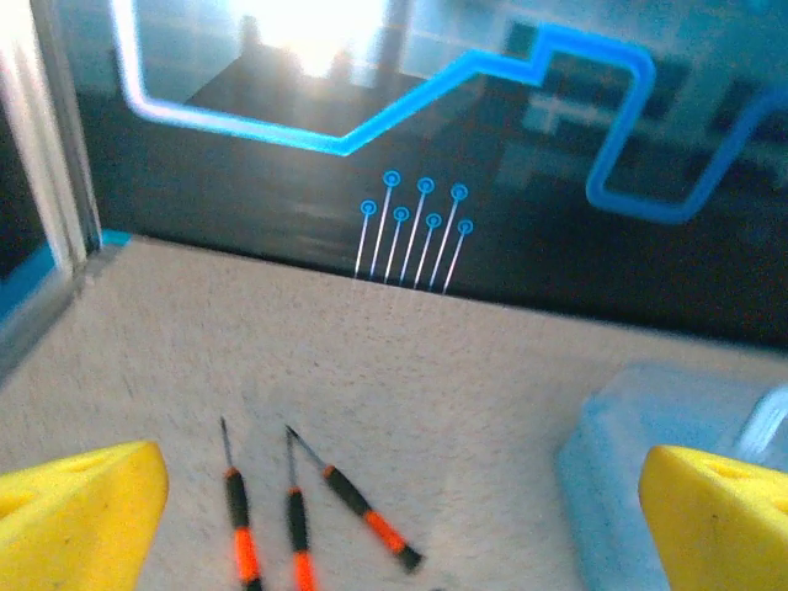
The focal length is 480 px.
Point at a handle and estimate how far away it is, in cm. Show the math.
Location: (337, 480)
Edge pixels: (325, 470), (417, 566)
Size in the image = √((417 − 325)² + (566 − 470)²) = 133 px
True size ≈ 9.3 cm
Distance = focal length × true size / size in the image = 480 × 9.3 / 133 = 33.6 cm
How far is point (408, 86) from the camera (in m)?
0.455
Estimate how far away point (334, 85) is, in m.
0.457
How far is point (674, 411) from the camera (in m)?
0.347
